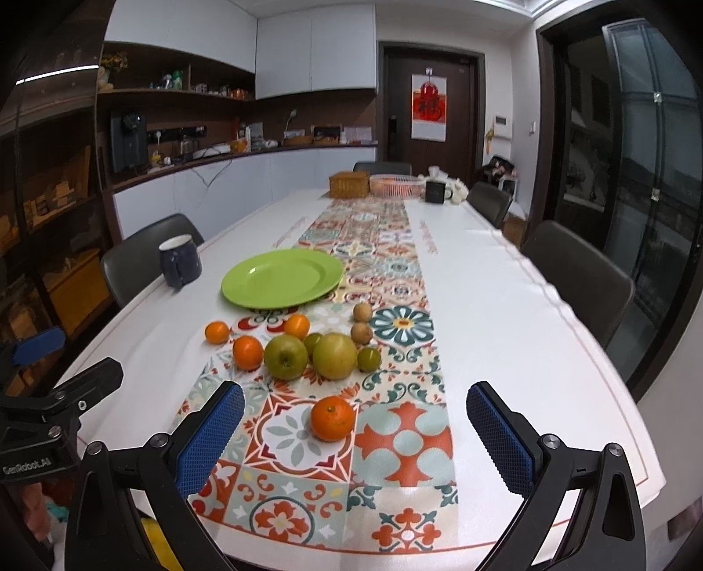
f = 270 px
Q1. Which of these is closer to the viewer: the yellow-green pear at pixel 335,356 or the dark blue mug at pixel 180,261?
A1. The yellow-green pear

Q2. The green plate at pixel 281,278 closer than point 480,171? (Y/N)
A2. Y

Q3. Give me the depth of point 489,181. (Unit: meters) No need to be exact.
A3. About 2.00 m

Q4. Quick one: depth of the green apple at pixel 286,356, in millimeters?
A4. About 270 mm

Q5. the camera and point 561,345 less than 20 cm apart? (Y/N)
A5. N

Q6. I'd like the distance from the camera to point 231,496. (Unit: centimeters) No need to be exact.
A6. About 17 cm

